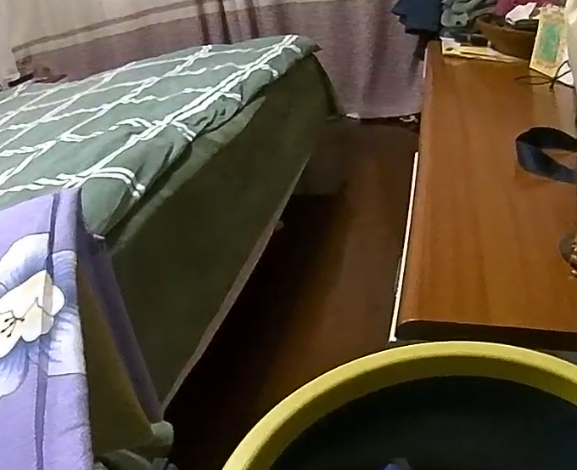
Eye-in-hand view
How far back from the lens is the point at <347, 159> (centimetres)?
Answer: Approximately 244.2 cm.
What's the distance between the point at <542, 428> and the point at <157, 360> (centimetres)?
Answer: My estimate is 73.9 cm.
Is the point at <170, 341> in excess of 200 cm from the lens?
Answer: No.
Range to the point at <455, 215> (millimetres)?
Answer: About 653 mm from the camera.
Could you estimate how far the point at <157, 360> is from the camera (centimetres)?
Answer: About 87.7 cm.
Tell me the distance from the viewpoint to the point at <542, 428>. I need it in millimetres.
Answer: The camera is 251 mm from the point at <542, 428>.
